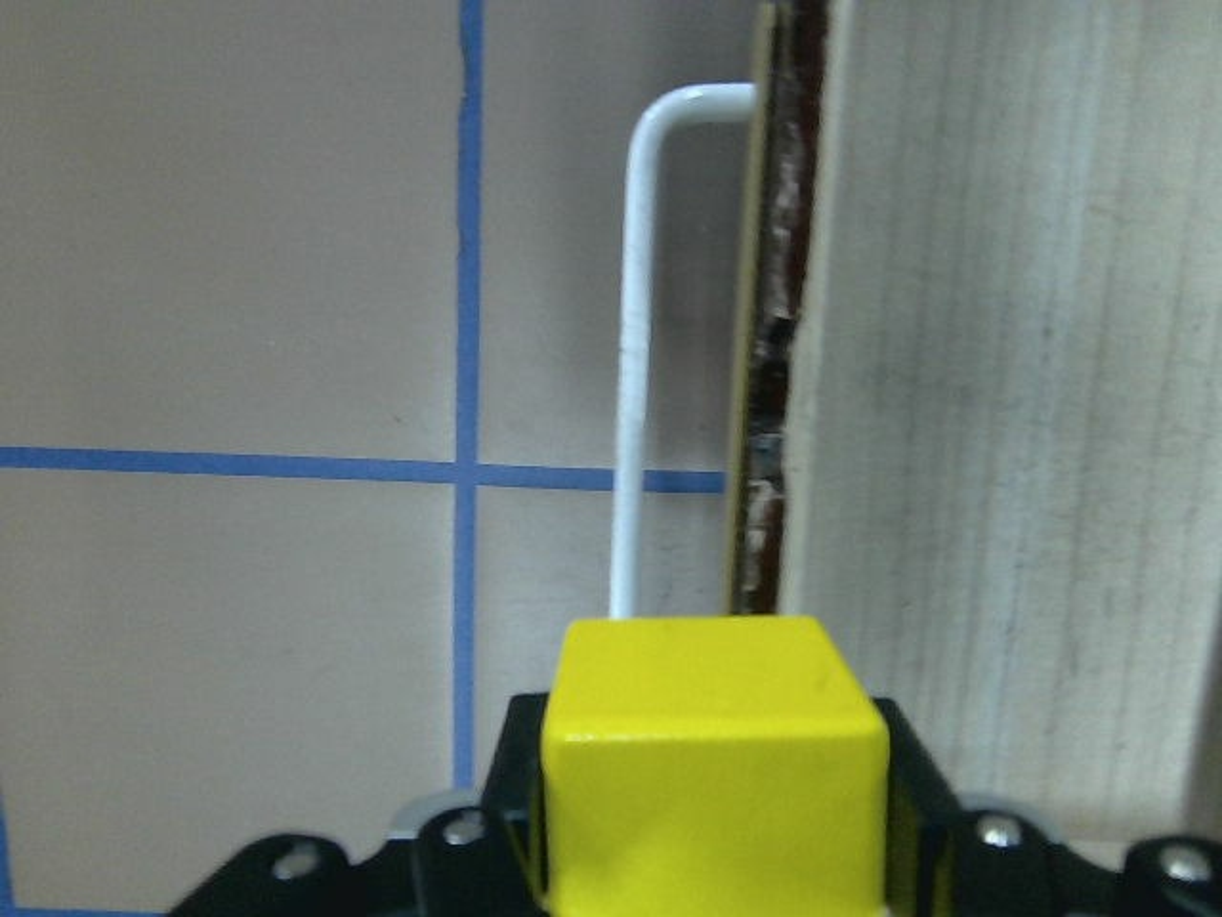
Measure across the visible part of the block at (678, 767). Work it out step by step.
Actual size ≈ 5.0 cm
Opposite edges: (543, 767), (884, 767)
Size in pixels = 884 - 543 = 341 px
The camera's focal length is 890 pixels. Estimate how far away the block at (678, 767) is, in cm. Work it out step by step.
Depth = focal length · actual size / size in pixels = 890 · 5.0 / 341 = 13.0 cm
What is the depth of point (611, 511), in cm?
41.1
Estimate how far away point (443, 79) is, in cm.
37.2
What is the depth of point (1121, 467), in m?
0.273
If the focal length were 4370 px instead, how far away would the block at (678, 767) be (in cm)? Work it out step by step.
Depth = focal length · actual size / size in pixels = 4370 · 5.0 / 341 = 64.1 cm
